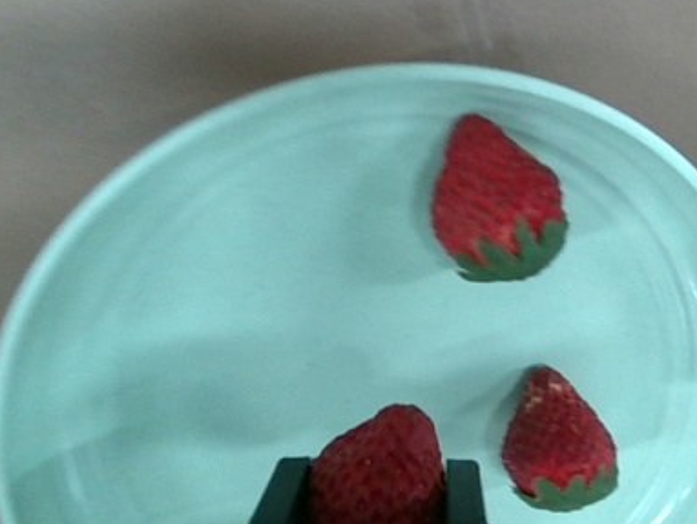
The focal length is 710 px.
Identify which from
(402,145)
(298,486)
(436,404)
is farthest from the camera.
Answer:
(436,404)

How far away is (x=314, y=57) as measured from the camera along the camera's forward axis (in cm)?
17.0

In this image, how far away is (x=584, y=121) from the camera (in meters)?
0.16

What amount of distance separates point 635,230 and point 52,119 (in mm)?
147

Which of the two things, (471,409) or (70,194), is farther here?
(471,409)

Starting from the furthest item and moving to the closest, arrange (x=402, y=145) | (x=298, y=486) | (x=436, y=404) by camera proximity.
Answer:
(x=436, y=404), (x=402, y=145), (x=298, y=486)

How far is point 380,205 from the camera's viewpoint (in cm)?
17.8

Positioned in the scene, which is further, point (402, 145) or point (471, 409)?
point (471, 409)

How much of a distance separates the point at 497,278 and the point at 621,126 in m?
0.04

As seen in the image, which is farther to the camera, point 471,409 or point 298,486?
point 471,409

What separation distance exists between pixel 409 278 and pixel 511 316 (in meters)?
0.03

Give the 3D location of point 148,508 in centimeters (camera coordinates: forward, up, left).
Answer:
(20.2, -6.7, 5.4)

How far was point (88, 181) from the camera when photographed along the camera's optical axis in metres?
0.18

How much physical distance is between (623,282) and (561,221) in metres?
0.04

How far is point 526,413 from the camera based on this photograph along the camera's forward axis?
0.19 meters

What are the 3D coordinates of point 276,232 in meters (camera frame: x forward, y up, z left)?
(0.179, 0.007, 0.018)

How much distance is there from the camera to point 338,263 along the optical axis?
0.18m

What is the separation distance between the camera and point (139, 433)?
195 millimetres

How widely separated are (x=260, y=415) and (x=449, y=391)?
0.05 m

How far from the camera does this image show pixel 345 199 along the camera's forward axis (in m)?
0.18

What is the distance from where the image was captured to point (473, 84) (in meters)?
0.15

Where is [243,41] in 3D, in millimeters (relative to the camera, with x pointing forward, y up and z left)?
(168, 52, 24)
